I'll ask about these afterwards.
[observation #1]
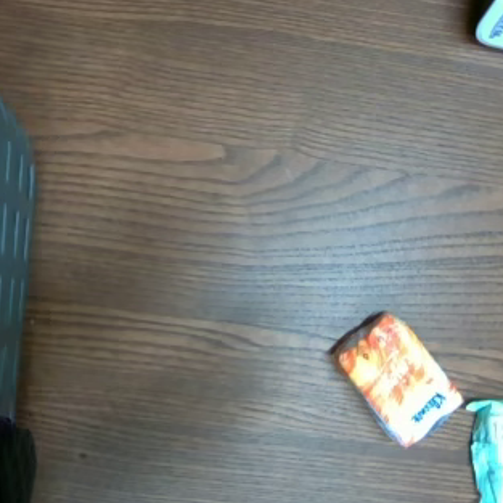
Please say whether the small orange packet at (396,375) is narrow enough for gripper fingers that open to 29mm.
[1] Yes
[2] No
2
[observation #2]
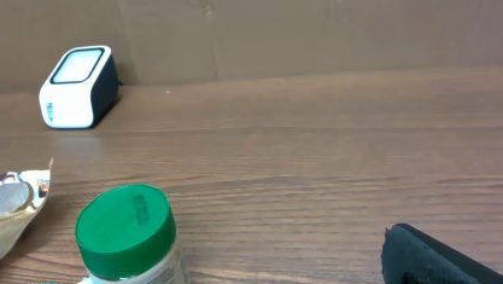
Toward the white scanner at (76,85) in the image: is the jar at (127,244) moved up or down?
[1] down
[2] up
2
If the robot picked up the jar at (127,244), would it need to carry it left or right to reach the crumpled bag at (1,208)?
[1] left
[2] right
1
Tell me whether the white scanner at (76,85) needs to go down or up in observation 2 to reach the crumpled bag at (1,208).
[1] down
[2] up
1
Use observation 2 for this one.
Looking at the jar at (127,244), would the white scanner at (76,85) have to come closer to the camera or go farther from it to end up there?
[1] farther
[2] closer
2
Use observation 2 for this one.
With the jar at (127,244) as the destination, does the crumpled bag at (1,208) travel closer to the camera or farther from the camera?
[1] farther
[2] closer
2
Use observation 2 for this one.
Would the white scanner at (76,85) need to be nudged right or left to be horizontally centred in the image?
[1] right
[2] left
1
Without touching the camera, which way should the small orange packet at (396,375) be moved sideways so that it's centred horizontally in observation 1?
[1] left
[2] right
1
